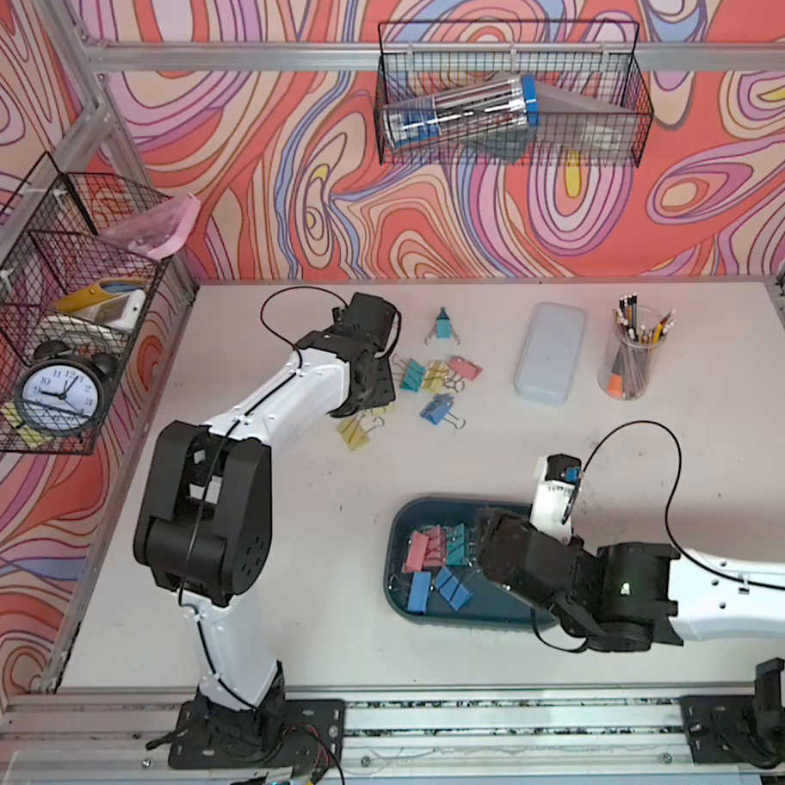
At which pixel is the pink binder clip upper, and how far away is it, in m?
(468, 371), 1.079 m
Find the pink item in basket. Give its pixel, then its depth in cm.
(157, 231), 78.6 cm
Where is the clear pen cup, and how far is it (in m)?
(635, 335), 0.933 m
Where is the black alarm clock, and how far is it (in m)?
(60, 394), 0.686 m
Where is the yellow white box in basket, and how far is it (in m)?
(120, 305), 0.748 m
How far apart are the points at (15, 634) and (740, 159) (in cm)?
126.5
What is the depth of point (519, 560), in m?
0.550
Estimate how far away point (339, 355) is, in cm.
67.2
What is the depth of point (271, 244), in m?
1.198
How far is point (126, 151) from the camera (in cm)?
100.6
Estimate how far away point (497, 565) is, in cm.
57.0
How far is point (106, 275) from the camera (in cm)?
81.2
